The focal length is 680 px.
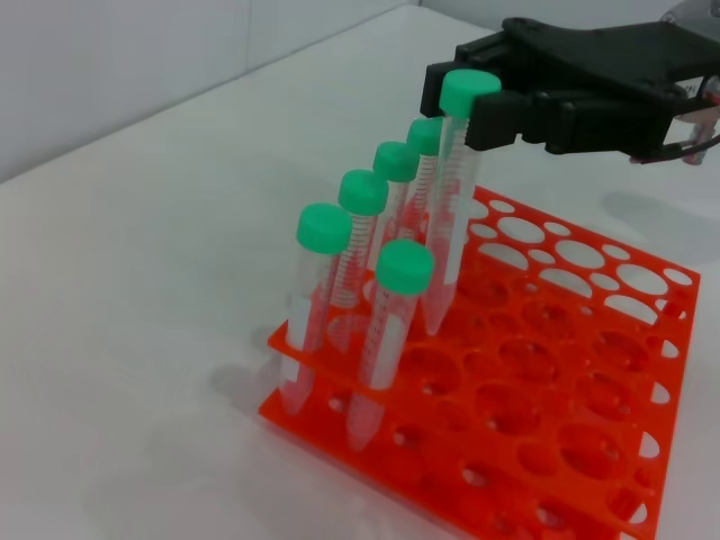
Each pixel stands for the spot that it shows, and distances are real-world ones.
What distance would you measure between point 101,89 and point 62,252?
0.15 m

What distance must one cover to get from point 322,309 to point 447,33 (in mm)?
655

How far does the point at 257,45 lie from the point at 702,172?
1.405 feet

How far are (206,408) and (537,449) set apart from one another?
15.0cm

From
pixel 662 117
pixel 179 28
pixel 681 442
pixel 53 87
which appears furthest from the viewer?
pixel 179 28

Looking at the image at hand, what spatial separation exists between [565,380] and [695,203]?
356 millimetres

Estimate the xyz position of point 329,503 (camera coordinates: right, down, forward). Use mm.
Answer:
(-10, 99, 296)

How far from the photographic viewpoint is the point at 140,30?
498 mm

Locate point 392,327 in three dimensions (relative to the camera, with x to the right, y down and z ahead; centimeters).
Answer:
(1.5, 2.1, 26.5)

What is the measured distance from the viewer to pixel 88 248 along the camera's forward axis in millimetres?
398

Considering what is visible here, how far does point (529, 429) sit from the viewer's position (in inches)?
11.19

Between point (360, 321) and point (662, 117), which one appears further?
point (360, 321)

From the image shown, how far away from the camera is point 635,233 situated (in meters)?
0.53

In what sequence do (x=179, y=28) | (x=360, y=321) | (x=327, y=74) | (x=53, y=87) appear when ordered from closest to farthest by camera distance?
1. (x=360, y=321)
2. (x=53, y=87)
3. (x=179, y=28)
4. (x=327, y=74)

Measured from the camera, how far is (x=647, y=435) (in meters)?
0.31

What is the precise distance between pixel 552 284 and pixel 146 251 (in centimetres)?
23.5

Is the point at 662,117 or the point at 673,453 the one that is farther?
the point at 673,453

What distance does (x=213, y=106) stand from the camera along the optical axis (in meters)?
0.57

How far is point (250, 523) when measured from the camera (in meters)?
0.28

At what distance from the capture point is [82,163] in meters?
0.47

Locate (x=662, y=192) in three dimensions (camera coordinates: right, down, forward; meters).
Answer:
(0.266, -0.069, 0.594)

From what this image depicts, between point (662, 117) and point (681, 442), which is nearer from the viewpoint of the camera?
point (662, 117)

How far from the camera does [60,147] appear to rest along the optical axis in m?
0.48
